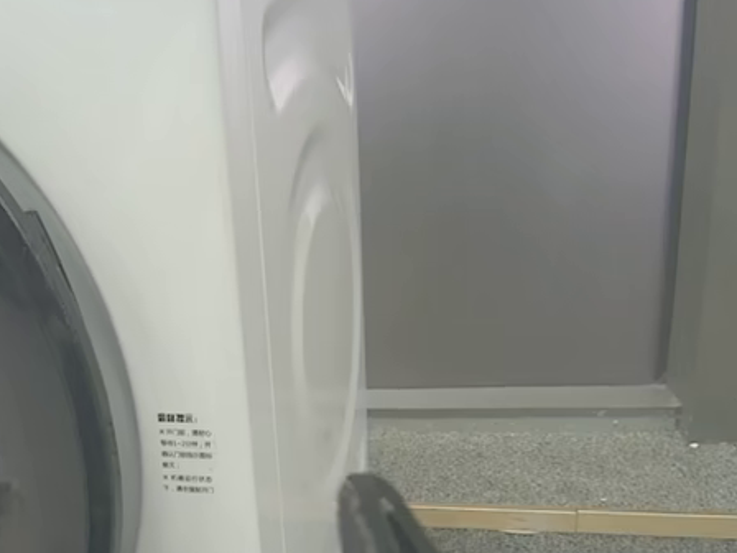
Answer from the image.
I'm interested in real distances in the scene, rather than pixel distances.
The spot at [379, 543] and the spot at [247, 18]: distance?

35.6 centimeters

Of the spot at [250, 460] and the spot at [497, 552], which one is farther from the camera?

The spot at [497, 552]

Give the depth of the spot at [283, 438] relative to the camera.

47.3 centimeters

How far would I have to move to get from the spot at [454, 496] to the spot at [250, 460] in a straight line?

74.3 centimeters

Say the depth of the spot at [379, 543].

9.3 centimeters

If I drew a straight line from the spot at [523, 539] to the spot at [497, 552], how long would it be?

3.8 centimeters

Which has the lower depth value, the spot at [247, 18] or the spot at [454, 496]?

The spot at [247, 18]

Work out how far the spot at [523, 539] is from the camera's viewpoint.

109.0 centimeters

